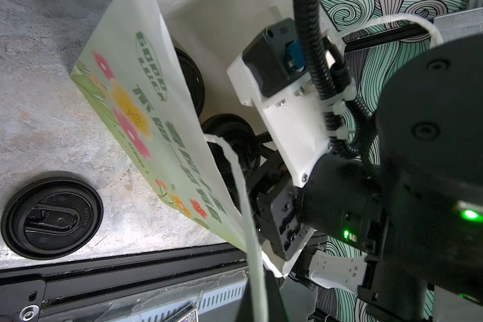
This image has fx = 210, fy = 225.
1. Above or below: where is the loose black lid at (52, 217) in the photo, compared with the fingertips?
Above
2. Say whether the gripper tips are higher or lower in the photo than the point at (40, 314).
Higher
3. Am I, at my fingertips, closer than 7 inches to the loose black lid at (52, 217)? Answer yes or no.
No
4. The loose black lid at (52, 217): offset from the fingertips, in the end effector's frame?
Left by 9.2 inches; down by 3.2 inches; forward by 5.2 inches
